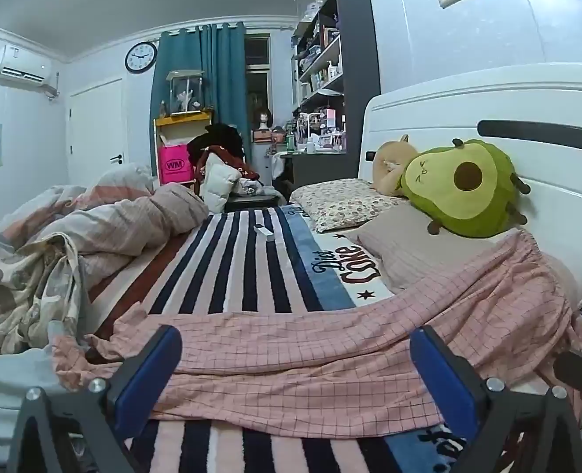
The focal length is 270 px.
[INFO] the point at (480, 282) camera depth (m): 0.36
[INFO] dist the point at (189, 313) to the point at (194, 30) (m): 3.24
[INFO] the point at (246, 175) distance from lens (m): 2.09
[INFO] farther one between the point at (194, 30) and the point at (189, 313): point at (194, 30)
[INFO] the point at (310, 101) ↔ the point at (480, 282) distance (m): 2.33
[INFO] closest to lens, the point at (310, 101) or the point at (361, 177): point at (361, 177)
